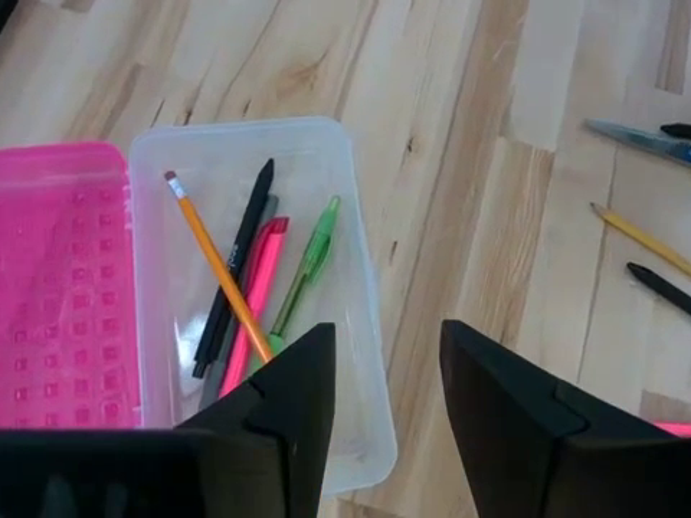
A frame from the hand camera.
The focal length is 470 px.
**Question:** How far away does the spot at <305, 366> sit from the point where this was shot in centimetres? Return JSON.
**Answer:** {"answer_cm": 8.0}

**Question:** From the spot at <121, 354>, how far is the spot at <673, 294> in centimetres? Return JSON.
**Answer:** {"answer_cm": 35.9}

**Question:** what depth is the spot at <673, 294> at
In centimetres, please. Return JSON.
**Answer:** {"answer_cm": 31.1}

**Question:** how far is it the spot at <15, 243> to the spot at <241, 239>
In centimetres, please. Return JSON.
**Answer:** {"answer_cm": 14.2}

